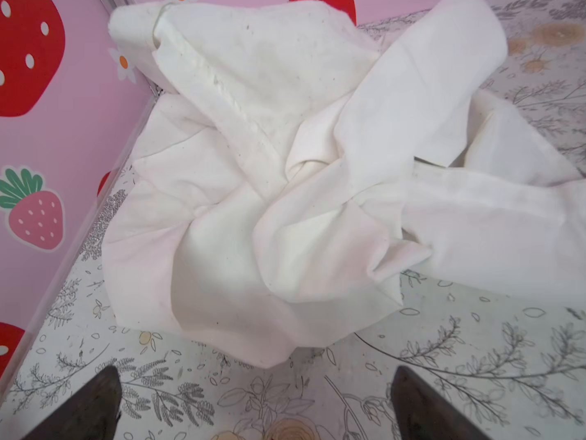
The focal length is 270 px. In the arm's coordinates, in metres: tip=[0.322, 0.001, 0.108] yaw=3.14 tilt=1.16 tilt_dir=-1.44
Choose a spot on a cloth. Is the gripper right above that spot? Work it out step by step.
Cloth: at (278, 215)
Going straight down, the gripper lands at: (301, 412)
Error right in the picture ~ 0.006 m (as if seen from straight overhead; perspective puts the point's pixel left of the landing spot)
Error up in the picture ~ 0.090 m
Picture right, in the arm's axes = (cos(yaw), sin(yaw)) = (cos(3.14), sin(3.14)) = (-1.000, 0.002)
Picture up, in the arm's axes = (-sin(yaw), cos(yaw)) = (-0.002, -1.000)
Move = error right * picture right + error up * picture up = 0.006 * (-1.000, 0.002) + 0.090 * (-0.002, -1.000) = (-0.006, -0.090) m
Goal = tip + move = (0.322, 0.001) + (-0.006, -0.090) = (0.316, -0.089) m
Distance to move = sqrt((-0.006)**2 + (-0.090)**2) = 0.090 m
Lined up (within 0.02 m)? 0.090 >= 0.02, so no
